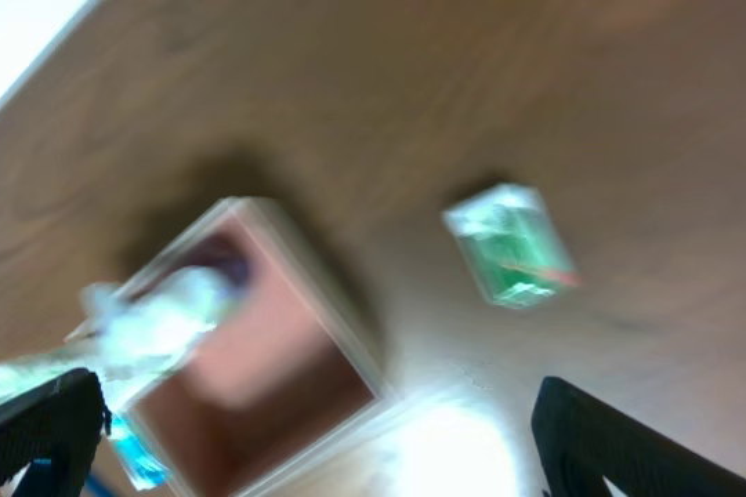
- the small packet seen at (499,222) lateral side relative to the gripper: right
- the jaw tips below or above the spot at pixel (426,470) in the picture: above
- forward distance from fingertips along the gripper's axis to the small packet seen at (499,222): 26.4 centimeters
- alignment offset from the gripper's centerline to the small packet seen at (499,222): 14.9 centimeters right and 6.1 centimeters down
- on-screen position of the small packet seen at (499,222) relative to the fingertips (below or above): above
